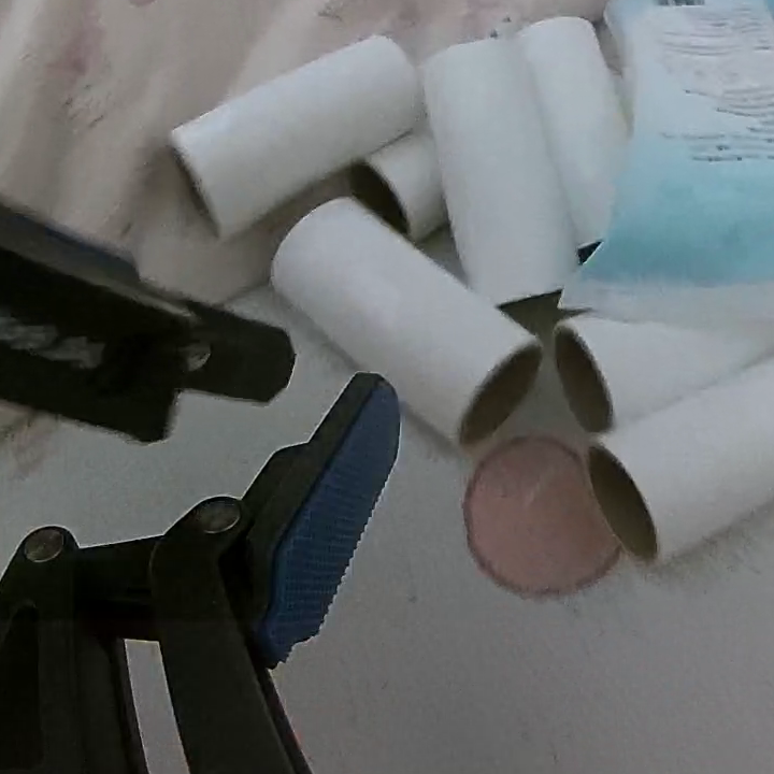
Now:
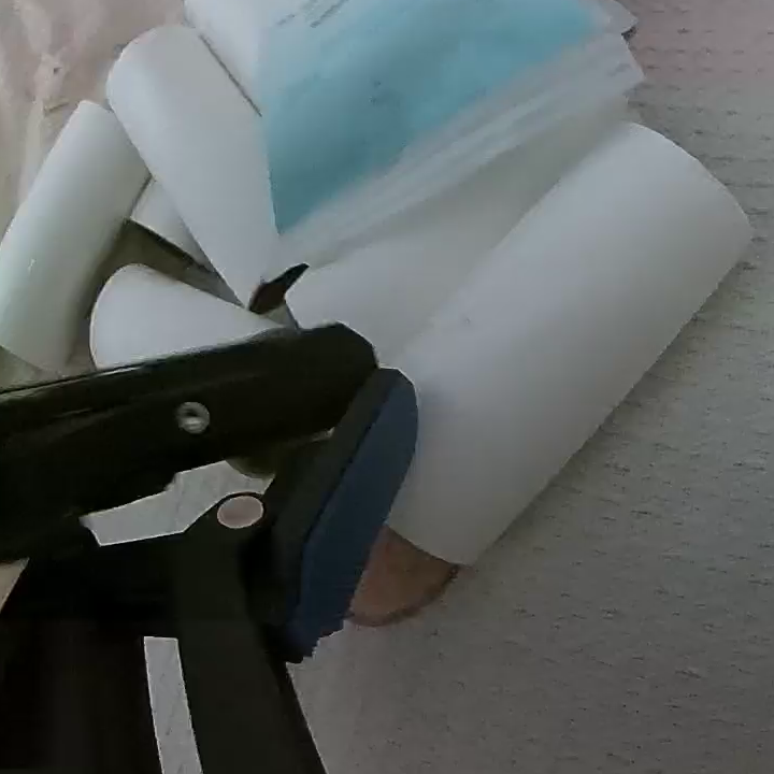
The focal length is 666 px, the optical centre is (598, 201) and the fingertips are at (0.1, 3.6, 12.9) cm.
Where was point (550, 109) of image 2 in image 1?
out of view
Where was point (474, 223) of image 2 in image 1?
[736, 346]
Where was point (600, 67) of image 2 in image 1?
out of view
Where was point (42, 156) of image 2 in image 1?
[313, 48]
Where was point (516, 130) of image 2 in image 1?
out of view
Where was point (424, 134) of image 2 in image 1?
[747, 279]
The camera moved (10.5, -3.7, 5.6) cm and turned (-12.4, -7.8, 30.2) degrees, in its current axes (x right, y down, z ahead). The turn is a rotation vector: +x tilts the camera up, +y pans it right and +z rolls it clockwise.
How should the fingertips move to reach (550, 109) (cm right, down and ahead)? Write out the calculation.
In image 1: out of view, so can't triangulate
Estimated depth ≈ 13.1 cm
Right of the camera = (x − centre x) × depth ÷ focal length = (550 − 598) × 13.1 ÷ 666 = -0.9 cm
Down from the camera = (y − centre y) × depth ÷ focal length = (109 − 201) × 13.1 ÷ 666 = -1.8 cm
Offset = (right, down, depth) − fingertips = (-0.9, -1.8, 13.1) − (0.1, 3.6, 12.9) = (-1.0, -5.4, 0.2) cm
If I closed now, would that point be between the fingertips? no
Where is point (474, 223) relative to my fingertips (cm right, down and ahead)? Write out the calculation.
In image 1: (736, 346)
Lens distortion: small
Without the rotation = (736, 346) rotated by (12.4, 7.8, -30.2) degrees = (847, 94)
Disparity in x = 847 − 474 = 373 px
Pixels from centre = 847 − 598 = 249 px
Depth = (focal length × move right − pixels from centre × move ahead) ÷ disparity = (666 × 10.5 − 249 × 5.6) ÷ 373 = (6993 − 1394.4) ÷ 373 = 5598.6 ÷ 373 = 15.0 cm
Right of the camera = (x − centre x) × depth ÷ focal length = (474 − 598) × 15.0 ÷ 666 = -2.8 cm
Down from the camera = (y − centre y) × depth ÷ focal length = (223 − 201) × 15.0 ÷ 666 = 0.5 cm
Offset = (right, down, depth) − fingertips = (-2.8, 0.5, 15.0) − (0.1, 3.6, 12.9) = (-2.9, -3.1, 2.1) cm
If I closed now, would that point be between the fingertips? no
